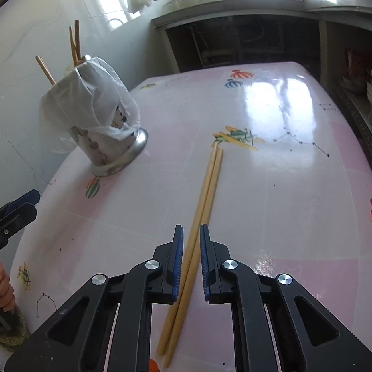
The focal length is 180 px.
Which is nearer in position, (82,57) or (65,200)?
(82,57)

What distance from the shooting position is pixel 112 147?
0.239 m

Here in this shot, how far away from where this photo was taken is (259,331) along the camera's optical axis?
0.124ft

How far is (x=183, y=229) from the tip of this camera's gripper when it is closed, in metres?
0.037

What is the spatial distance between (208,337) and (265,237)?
97mm

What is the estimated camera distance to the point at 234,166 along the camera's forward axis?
0.191 metres

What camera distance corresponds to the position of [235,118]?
248mm

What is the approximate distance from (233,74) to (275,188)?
36.7cm

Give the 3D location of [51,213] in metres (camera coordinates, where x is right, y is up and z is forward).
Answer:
(-0.255, -0.050, 0.257)

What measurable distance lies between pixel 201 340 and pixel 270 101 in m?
0.339

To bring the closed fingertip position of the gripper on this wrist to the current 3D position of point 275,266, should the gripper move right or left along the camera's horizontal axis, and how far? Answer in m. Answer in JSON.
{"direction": "right", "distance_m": 0.064}

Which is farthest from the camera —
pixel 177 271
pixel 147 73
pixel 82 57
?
pixel 147 73

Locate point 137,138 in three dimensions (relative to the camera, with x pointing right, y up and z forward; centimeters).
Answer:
(-7.9, 7.7, 27.1)

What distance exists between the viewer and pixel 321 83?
0.598 metres

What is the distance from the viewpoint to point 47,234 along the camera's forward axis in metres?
0.226

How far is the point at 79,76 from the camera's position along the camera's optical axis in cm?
15.0

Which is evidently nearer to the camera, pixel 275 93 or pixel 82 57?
pixel 82 57

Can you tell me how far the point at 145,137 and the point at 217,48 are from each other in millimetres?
1479

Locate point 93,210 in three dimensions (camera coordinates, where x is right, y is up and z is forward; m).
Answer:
(-0.130, -0.034, 0.221)

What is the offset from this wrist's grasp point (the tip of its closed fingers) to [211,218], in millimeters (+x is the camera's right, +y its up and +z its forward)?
(17, 8, 34)

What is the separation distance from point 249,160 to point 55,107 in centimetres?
24.6

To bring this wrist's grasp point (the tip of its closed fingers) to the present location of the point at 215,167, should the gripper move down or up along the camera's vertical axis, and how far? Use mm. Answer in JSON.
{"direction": "up", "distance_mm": 59}

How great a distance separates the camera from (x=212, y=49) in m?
1.204

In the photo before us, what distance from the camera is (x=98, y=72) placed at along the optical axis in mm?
166

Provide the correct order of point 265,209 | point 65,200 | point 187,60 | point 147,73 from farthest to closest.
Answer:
point 187,60 → point 147,73 → point 65,200 → point 265,209

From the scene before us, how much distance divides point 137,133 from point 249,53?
4.248ft

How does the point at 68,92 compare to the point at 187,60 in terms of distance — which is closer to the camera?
the point at 68,92
